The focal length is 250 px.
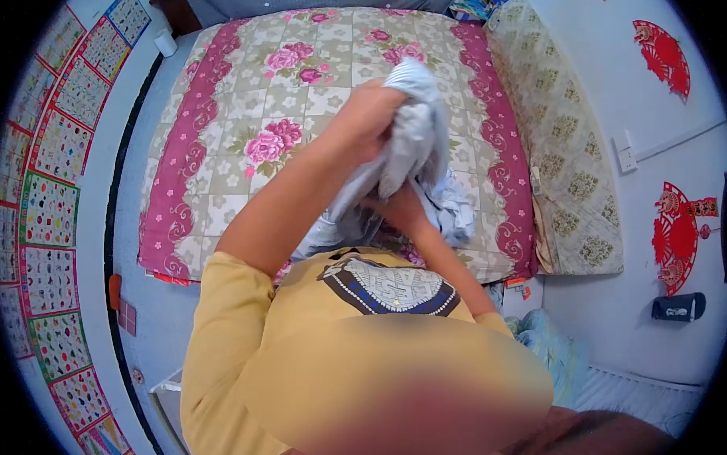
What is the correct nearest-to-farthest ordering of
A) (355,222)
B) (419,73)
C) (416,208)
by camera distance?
(419,73) → (416,208) → (355,222)

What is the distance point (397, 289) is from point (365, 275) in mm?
46

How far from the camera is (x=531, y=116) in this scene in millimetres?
1009

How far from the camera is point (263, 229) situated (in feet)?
0.933

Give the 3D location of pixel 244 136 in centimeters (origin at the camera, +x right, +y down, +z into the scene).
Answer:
(-56.7, -43.2, 100.8)

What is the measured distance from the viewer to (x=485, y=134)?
1154mm

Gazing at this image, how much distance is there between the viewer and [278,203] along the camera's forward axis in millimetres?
272

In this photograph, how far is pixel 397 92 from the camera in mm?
235

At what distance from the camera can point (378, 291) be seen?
29.0 centimetres

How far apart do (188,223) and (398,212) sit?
3.299 ft

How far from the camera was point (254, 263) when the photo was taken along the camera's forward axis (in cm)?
30.7

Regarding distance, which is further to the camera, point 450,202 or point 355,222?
point 450,202

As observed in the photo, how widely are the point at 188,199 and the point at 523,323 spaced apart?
1650mm

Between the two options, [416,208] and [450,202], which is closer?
[416,208]

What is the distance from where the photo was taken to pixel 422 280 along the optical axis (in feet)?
1.052

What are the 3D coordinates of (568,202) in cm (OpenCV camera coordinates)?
(96.8, -11.4, 85.1)

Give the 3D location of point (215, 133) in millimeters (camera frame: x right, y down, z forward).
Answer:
(-736, -464, 994)

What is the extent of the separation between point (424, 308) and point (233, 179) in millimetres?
1011

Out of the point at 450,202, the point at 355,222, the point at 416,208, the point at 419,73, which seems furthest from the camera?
the point at 450,202

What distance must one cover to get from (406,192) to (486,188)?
0.850 metres

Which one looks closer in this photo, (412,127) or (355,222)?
(412,127)

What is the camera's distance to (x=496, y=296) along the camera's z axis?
3.567 ft

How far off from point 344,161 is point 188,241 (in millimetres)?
1041
